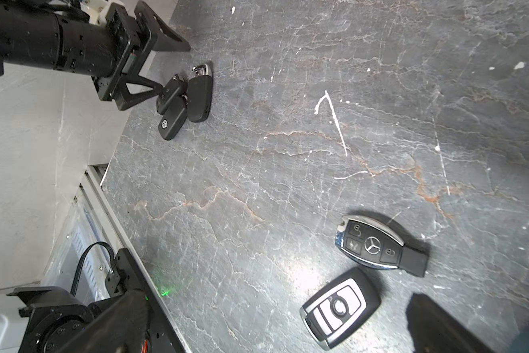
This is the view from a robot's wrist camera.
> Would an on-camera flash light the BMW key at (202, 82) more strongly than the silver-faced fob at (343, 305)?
No.
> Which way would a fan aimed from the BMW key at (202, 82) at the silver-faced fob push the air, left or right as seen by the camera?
Right.
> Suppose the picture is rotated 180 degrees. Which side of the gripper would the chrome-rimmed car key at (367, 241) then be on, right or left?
Left.
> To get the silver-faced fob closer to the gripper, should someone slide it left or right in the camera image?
Left.
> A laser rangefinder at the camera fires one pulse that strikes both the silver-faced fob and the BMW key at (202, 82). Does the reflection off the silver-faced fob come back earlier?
Yes.
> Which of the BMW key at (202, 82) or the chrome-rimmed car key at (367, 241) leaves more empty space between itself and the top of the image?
The chrome-rimmed car key.
